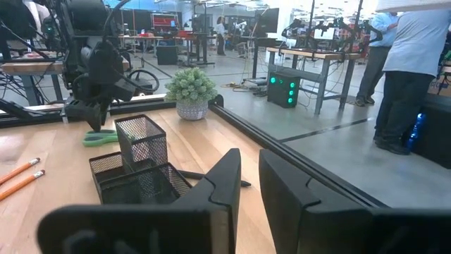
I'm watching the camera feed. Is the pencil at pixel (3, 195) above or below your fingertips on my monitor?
below
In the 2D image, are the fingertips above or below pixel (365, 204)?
above
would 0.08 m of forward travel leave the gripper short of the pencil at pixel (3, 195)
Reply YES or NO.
YES
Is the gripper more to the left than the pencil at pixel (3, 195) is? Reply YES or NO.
NO
